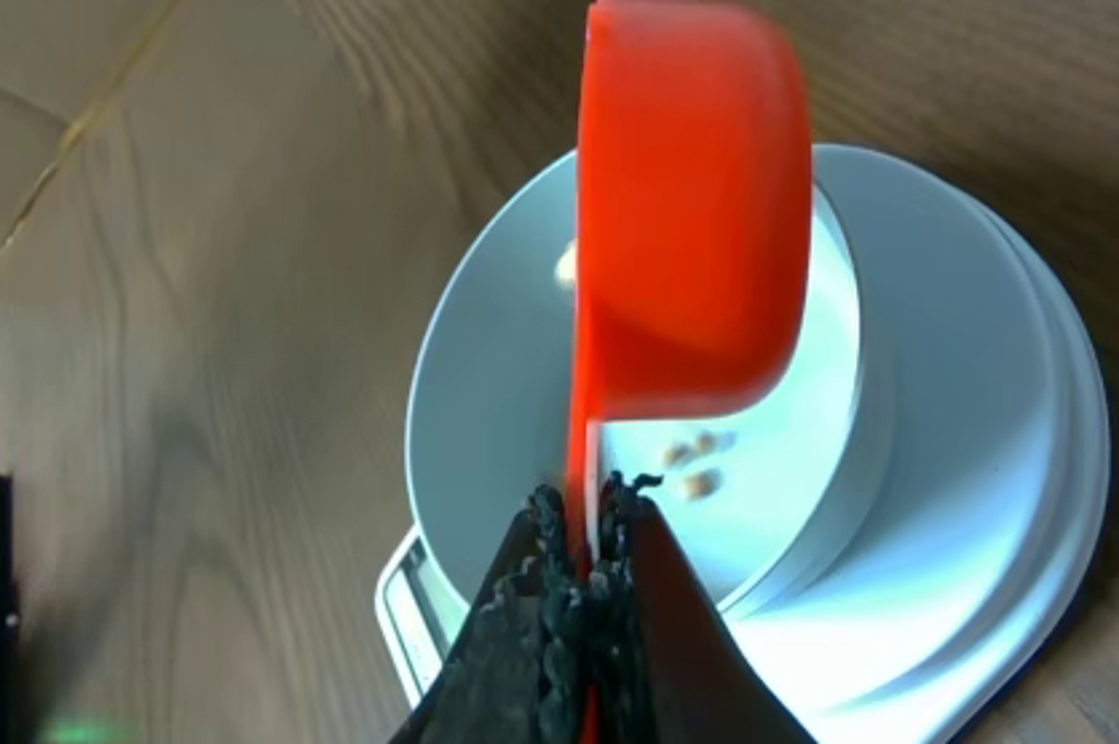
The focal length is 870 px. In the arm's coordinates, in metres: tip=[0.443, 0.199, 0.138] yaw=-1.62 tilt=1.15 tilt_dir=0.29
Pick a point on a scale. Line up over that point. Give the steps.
Scale: pixel (895, 643)
Spot straight below the gripper: (922, 710)
Gap right in the picture ≈ 0.001 m
Gap up in the picture ≈ 0.011 m
Picture right, in the arm's axes = (cos(yaw), sin(yaw)) = (cos(-1.62), sin(-1.62)) = (-0.049, -0.999)
Picture up, in the arm's axes = (-sin(yaw), cos(yaw)) = (0.999, -0.049)
Move = gap right * picture right + gap up * picture up = 0.001 * (-0.049, -0.999) + 0.011 * (0.999, -0.049) = (0.011, -0.002) m
New position = tip + move = (0.443, 0.199) + (0.011, -0.002) = (0.454, 0.197) m
Length of the move = sqrt(0.011^2 + (-0.002)^2) = 0.011 m
Already lined up (within 0.02 m)? 0.011 < 0.02, so yes
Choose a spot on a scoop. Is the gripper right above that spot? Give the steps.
Scoop: pixel (692, 137)
Spot straight below the gripper: (922, 710)
Gap right in the picture ≈ 0.025 m (measured parallel to the ground, though from here the point appears left of the landing spot)
Gap up in the picture ≈ 0.048 m
Picture right, in the arm's axes = (cos(yaw), sin(yaw)) = (cos(-1.62), sin(-1.62)) = (-0.049, -0.999)
Picture up, in the arm's axes = (-sin(yaw), cos(yaw)) = (0.999, -0.049)
Move = gap right * picture right + gap up * picture up = 0.025 * (-0.049, -0.999) + 0.048 * (0.999, -0.049) = (0.047, -0.027) m
New position = tip + move = (0.443, 0.199) + (0.047, -0.027) = (0.490, 0.172) m
Length of the move = sqrt(0.047^2 + (-0.027)^2) = 0.054 m
Lined up (within 0.02 m)? 0.054 >= 0.02, so no
